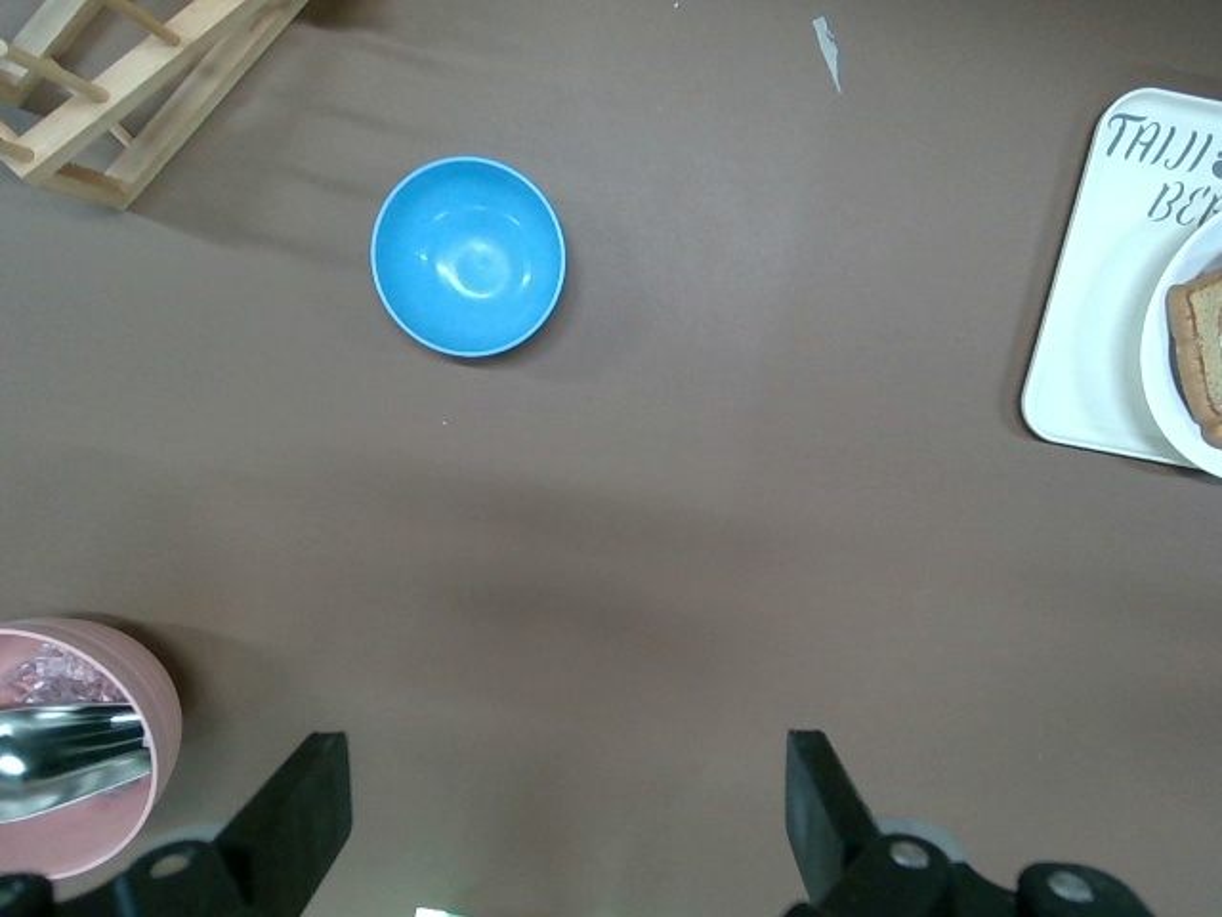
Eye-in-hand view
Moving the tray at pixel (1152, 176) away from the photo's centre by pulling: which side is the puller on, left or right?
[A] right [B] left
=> [A] right
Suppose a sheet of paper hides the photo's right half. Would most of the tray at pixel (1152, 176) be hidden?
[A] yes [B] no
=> [A] yes
